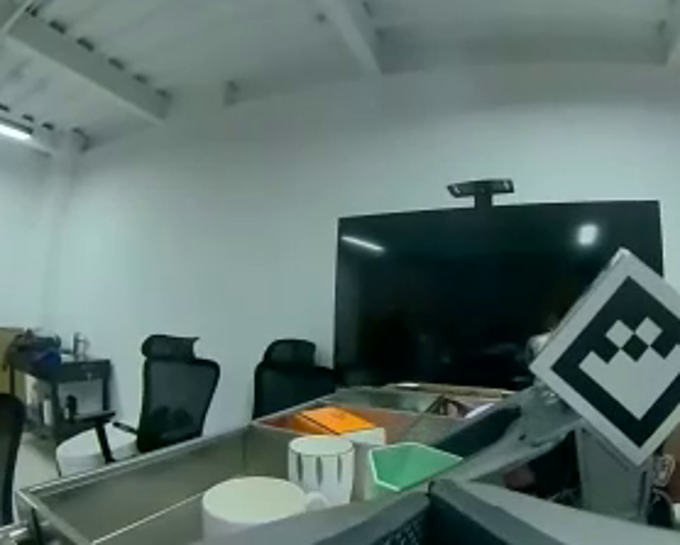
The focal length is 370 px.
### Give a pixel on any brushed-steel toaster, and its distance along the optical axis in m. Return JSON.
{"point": null, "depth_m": null}

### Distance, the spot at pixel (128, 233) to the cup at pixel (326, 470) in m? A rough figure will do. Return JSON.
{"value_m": 3.0}

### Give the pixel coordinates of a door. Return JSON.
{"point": null}

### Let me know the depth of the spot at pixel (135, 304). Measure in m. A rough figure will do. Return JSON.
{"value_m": 2.7}

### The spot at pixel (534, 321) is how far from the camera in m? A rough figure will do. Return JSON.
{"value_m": 1.1}

